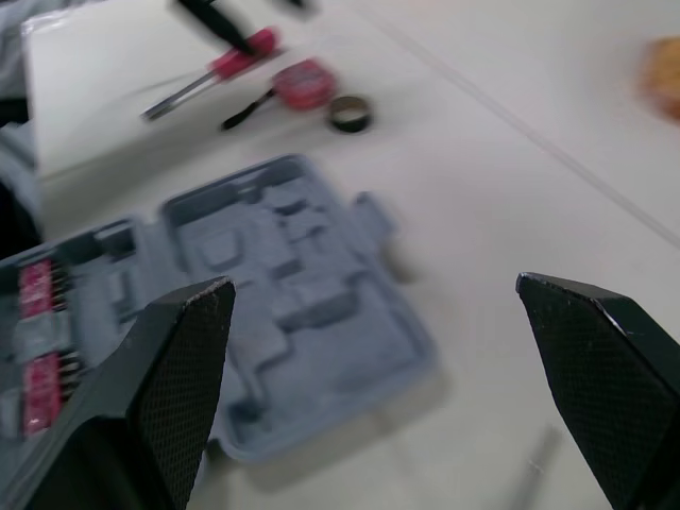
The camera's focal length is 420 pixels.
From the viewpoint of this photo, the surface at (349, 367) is 232 millimetres away.
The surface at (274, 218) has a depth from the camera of 295 millimetres.
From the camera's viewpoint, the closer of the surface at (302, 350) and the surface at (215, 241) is the surface at (302, 350).
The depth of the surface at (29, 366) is 238 millimetres.
